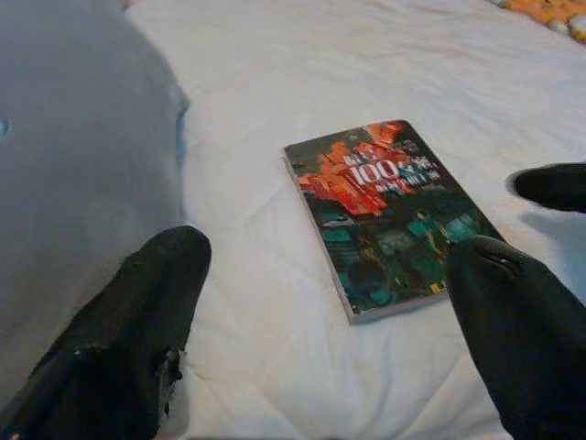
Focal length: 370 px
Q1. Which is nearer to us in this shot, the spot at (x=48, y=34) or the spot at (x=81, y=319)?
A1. The spot at (x=81, y=319)

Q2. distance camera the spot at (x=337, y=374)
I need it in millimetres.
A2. 275 mm

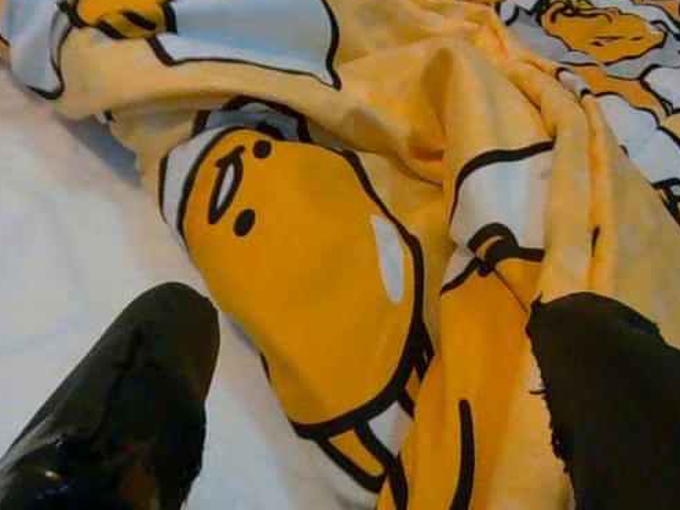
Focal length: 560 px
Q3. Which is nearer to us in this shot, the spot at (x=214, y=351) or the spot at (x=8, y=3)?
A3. The spot at (x=214, y=351)

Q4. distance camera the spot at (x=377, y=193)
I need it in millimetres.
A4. 260 mm

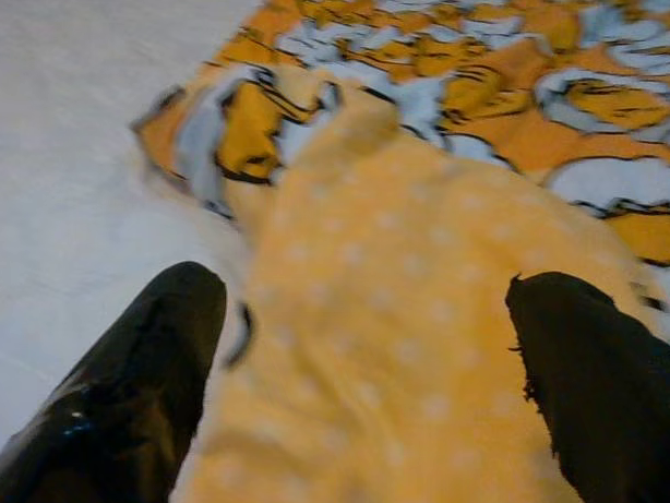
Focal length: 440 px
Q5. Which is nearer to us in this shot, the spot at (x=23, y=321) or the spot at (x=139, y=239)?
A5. The spot at (x=23, y=321)

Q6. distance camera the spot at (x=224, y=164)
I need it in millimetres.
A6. 321 mm

